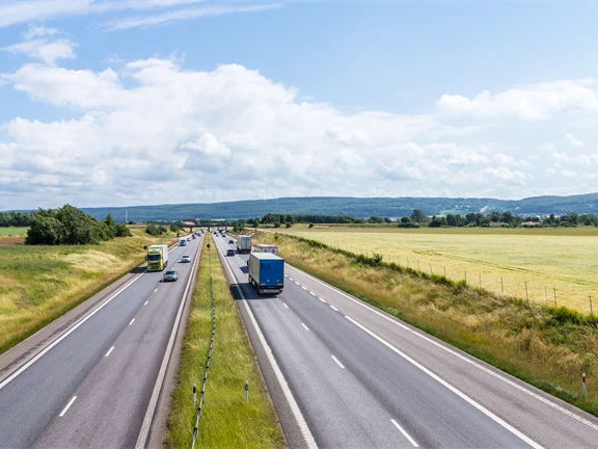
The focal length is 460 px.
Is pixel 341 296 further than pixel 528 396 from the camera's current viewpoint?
Yes

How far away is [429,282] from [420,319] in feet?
35.1

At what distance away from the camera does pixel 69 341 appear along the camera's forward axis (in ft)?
86.9

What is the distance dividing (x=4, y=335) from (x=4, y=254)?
53548mm

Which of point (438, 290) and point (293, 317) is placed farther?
point (438, 290)

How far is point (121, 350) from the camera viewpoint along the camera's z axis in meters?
24.2

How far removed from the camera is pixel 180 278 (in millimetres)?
56090

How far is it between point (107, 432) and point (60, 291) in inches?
1362

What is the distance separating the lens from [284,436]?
47.4 ft

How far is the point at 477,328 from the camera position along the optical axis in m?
28.8

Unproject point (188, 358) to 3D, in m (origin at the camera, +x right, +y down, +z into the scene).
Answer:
(-5.32, 6.43, 22.31)

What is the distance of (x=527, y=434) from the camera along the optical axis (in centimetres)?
1442

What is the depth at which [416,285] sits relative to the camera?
41521 mm

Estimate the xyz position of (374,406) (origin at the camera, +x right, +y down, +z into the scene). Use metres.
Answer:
(2.70, 6.54, 16.66)

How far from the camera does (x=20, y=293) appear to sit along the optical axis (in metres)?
42.4

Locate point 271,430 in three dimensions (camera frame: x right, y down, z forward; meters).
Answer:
(-0.86, 6.48, 14.57)

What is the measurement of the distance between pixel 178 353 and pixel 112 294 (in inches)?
916

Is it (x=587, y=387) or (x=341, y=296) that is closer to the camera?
(x=587, y=387)

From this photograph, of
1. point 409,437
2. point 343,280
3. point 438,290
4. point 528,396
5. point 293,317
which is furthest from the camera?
point 343,280

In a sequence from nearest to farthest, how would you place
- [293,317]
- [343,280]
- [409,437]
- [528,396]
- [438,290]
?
1. [409,437]
2. [528,396]
3. [293,317]
4. [438,290]
5. [343,280]

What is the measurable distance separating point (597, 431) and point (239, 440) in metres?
11.3

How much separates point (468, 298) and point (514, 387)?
16043 mm

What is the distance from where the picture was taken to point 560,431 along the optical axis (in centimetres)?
1466
